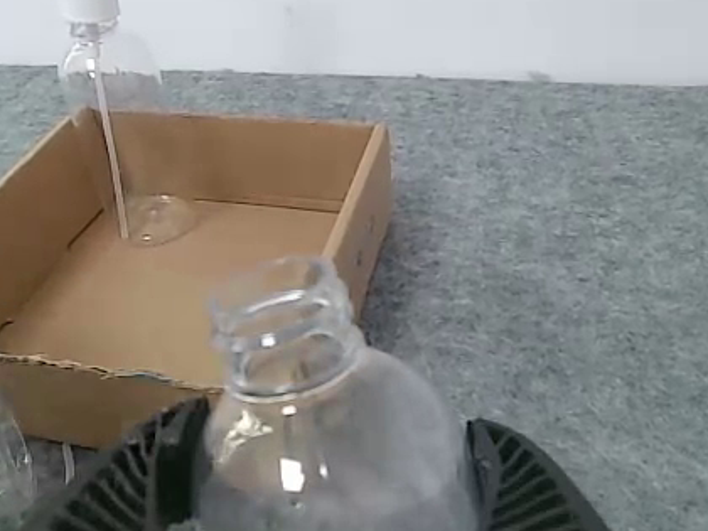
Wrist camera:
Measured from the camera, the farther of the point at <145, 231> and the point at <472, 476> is the point at <145, 231>.
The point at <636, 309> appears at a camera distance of 317 millimeters.
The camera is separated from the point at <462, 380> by 295 millimeters.
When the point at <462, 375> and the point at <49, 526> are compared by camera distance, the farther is the point at <462, 375>.
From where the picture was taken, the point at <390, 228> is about 372 millimeters away.
